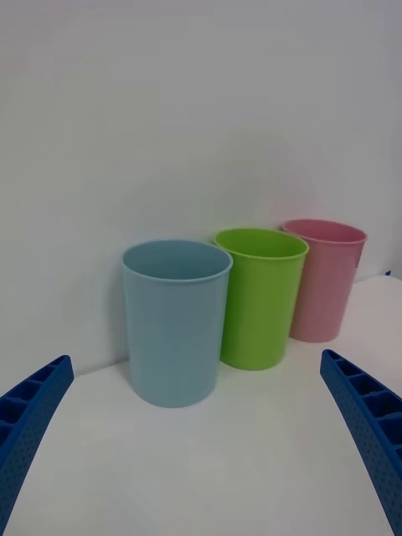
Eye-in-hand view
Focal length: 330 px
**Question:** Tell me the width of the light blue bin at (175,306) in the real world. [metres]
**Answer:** approximately 0.145 m

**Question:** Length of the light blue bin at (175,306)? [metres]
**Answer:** approximately 0.266 m

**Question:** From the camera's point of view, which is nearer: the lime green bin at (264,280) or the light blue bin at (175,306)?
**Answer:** the light blue bin

